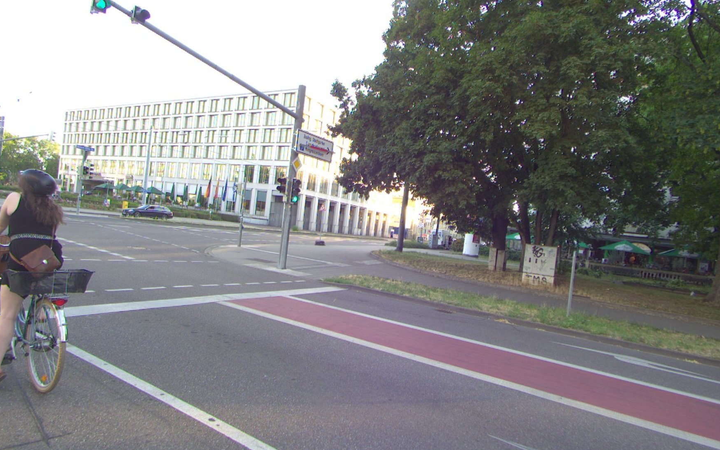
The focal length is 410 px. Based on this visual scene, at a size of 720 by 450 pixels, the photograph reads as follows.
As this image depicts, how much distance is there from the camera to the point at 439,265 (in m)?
20.3

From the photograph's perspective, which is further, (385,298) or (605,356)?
(385,298)

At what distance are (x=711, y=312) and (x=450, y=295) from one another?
8777 mm

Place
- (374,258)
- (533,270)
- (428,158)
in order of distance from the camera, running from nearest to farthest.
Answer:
(428,158) < (533,270) < (374,258)

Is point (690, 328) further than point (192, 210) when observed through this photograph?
No

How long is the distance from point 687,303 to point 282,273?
47.0ft

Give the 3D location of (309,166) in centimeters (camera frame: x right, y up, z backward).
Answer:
(-905, 1003, -7266)

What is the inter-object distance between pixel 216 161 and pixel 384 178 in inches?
2681

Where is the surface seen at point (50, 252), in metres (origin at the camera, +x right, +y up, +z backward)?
(-2.47, -0.21, -3.21)

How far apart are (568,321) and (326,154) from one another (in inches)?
383

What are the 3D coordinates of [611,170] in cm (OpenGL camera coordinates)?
(957, 201, -1573)

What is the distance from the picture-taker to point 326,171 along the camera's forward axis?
7753cm

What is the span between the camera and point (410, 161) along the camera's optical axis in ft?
48.3

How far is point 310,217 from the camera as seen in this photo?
2951 inches

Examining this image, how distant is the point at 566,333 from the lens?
29.7 ft

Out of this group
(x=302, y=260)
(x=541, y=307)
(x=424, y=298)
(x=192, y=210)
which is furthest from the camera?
(x=192, y=210)

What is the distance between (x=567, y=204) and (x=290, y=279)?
878cm

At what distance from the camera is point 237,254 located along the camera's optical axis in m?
17.9

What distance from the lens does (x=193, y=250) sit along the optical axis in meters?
17.3

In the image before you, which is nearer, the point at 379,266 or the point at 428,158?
the point at 428,158

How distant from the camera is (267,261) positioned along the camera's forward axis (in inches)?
654

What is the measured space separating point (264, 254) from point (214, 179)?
64879mm

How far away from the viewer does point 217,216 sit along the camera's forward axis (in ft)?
205
